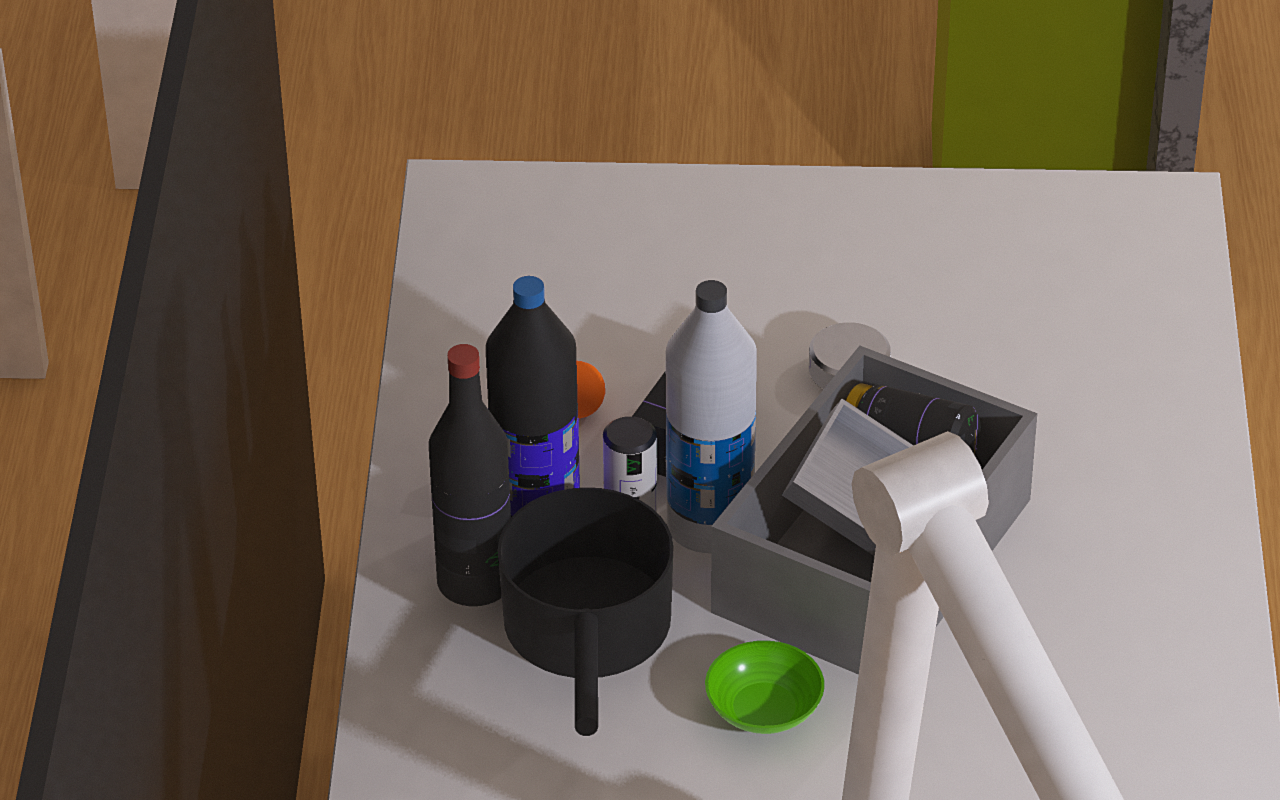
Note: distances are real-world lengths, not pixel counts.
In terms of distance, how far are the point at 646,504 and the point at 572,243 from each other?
51.8 centimetres

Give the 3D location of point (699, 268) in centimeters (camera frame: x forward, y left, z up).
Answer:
(423.6, -6.4, 14.2)

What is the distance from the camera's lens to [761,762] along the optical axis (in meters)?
3.715

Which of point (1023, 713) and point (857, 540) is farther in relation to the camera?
point (857, 540)

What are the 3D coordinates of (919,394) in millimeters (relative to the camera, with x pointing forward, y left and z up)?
(3898, -278, 5)

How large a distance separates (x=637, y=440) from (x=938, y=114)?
1536mm

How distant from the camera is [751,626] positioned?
151.12 inches

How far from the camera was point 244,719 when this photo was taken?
412.0 cm

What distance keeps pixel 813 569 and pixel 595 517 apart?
255 millimetres

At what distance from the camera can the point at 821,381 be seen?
4083mm

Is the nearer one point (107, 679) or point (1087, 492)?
point (107, 679)

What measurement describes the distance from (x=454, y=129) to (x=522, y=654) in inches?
70.93

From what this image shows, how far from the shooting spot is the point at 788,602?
378.6 cm

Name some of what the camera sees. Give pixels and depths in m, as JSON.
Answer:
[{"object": "pot", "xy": [586, 587], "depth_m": 3.880}]

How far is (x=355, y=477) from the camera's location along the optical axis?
196.30 inches

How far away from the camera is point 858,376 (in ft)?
13.003

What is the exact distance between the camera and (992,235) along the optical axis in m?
4.272

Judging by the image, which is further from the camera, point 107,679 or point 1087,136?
point 1087,136
